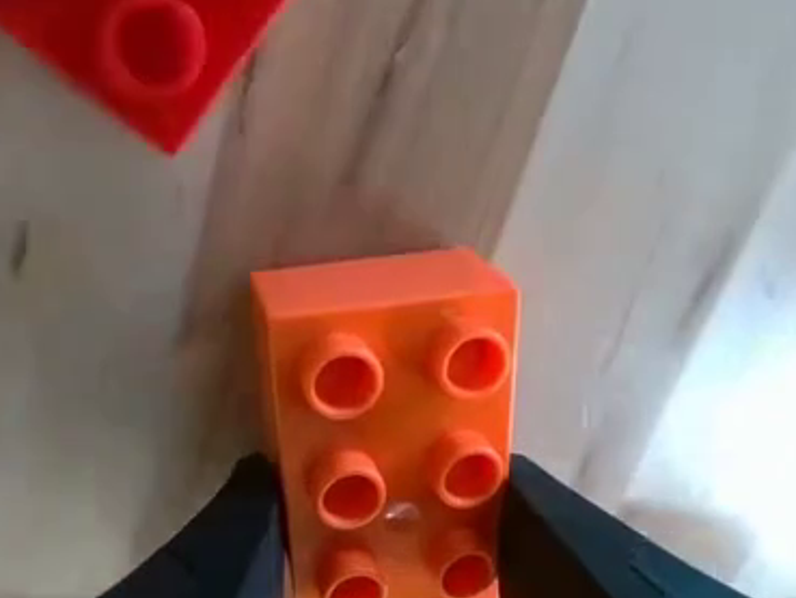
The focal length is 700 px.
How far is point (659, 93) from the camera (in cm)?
10.1
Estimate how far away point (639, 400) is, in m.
0.123
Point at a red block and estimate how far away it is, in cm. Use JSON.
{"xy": [145, 39], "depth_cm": 6.6}
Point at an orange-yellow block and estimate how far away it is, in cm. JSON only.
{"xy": [385, 331], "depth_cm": 8.6}
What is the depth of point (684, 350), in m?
0.121
